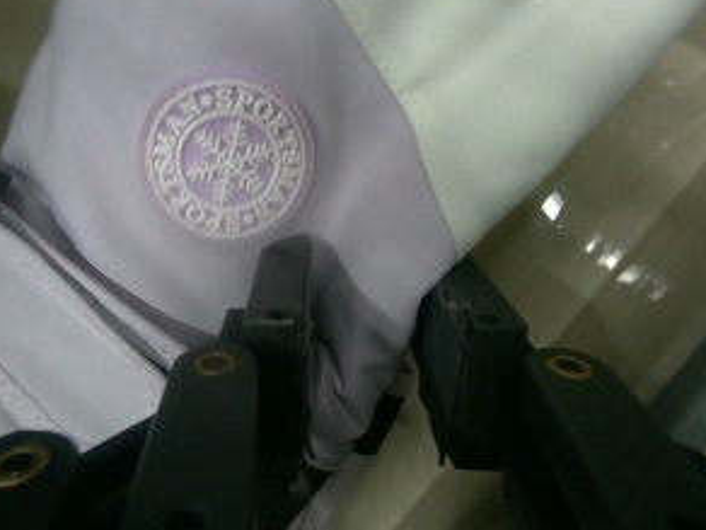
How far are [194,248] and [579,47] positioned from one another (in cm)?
7.0

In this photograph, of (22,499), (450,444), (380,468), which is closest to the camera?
(22,499)

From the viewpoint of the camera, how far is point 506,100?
8.5cm

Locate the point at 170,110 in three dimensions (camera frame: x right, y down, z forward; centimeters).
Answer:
(-3.0, -2.5, 8.3)

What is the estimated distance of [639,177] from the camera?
0.16 m

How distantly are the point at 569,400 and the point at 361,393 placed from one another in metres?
0.03

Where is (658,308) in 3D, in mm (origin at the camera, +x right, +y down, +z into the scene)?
(85, 12, 155)

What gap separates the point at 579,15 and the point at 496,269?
0.08 m

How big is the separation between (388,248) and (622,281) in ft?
0.33

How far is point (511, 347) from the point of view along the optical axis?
75mm

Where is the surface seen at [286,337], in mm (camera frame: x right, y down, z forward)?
(-9, 10, 71)

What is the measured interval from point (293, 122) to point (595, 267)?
110 mm

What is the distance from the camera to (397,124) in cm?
8.5

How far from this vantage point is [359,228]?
0.09 meters

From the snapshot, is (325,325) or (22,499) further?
(325,325)

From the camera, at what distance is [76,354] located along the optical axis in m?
0.08

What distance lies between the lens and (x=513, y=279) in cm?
15.9

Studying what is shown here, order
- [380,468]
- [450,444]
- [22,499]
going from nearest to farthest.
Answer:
1. [22,499]
2. [450,444]
3. [380,468]

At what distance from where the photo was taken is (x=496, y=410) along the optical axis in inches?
3.07

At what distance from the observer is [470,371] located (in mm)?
76

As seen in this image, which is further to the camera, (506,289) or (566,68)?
(506,289)

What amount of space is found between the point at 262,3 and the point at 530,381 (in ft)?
0.23

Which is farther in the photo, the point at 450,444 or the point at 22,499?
the point at 450,444
